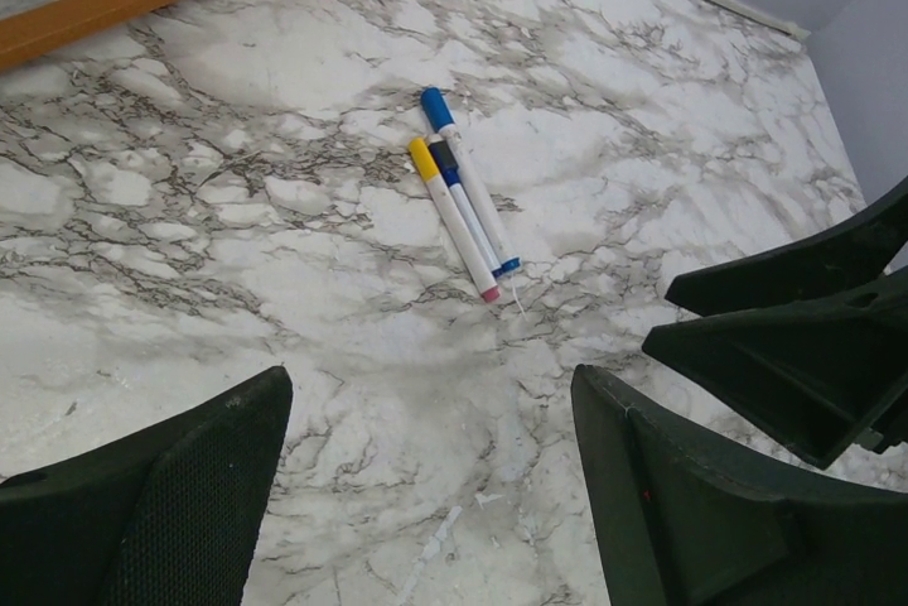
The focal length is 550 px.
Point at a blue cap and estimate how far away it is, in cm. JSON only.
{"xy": [435, 110], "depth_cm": 39.0}
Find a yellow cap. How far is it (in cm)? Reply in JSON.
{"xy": [418, 148], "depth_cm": 37.6}
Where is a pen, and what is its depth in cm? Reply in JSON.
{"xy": [484, 280], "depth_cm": 36.5}
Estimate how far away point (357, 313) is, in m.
0.327
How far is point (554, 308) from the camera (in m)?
0.398
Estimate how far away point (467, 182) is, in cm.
38.4
